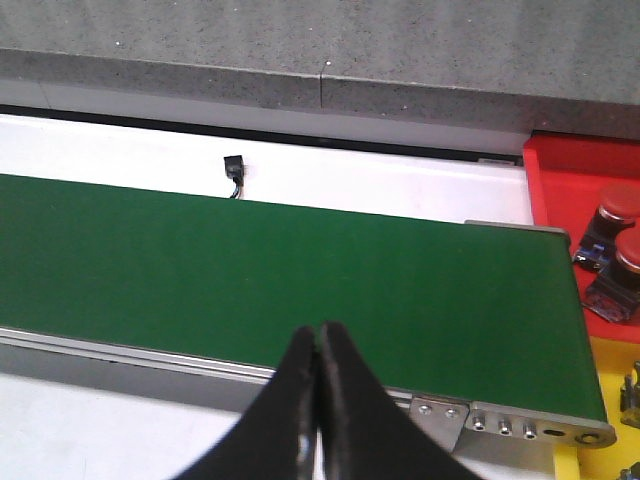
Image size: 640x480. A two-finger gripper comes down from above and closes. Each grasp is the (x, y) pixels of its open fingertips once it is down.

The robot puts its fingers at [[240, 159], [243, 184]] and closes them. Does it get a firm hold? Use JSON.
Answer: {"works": false, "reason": "blocked"}

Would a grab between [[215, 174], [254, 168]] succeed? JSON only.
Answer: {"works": true}

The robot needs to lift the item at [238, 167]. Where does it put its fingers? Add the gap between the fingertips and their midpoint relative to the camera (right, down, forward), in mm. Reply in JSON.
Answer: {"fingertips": [[219, 172], [251, 168]], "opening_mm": 35, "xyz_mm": [-91, -64, 548]}

